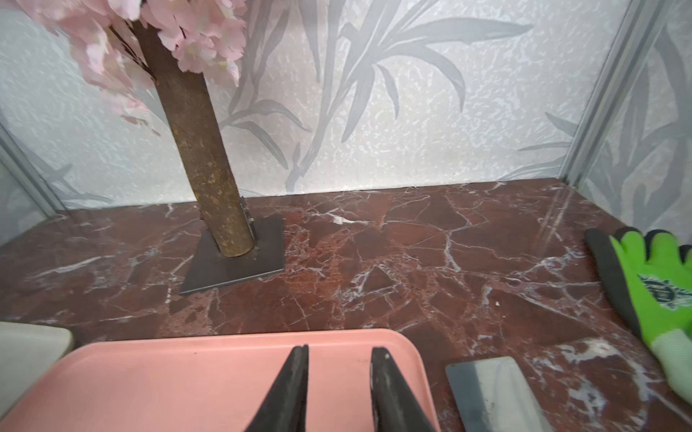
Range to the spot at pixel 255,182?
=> Roughly 0.561 metres.
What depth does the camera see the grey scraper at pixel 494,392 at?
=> Roughly 0.201 metres.
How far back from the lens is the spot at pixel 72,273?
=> Roughly 0.390 metres.
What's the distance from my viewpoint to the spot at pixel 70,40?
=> Roughly 0.215 metres.
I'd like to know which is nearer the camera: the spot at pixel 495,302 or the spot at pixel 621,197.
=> The spot at pixel 495,302.
